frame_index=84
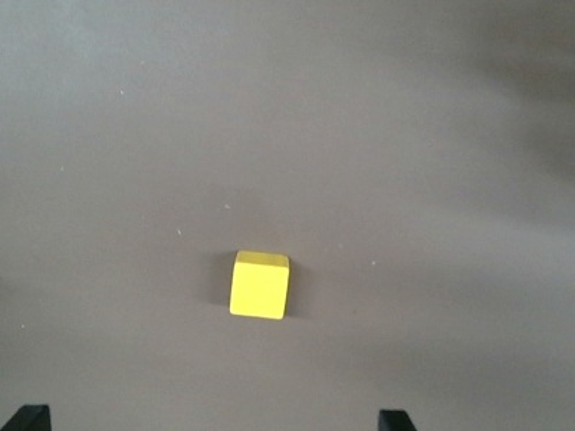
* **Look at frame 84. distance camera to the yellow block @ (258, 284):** 502 mm
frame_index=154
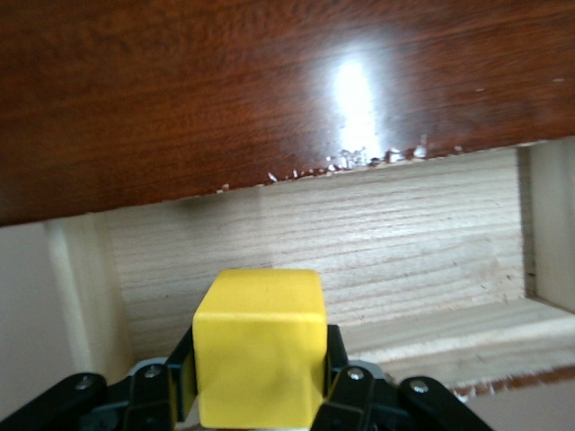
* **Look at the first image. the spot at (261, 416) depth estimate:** 577 mm
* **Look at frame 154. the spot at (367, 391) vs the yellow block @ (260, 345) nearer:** the spot at (367, 391)
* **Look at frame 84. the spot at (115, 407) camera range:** 575 mm
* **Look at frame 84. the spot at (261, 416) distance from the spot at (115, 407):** 154 mm
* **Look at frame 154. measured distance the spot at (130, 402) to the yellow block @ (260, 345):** 50 mm
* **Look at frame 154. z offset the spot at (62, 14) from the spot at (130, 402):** 46 mm
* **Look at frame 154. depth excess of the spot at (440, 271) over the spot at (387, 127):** 99 mm
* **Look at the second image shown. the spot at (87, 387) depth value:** 106 mm
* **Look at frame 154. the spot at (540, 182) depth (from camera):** 250 mm
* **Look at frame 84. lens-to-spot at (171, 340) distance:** 561 mm
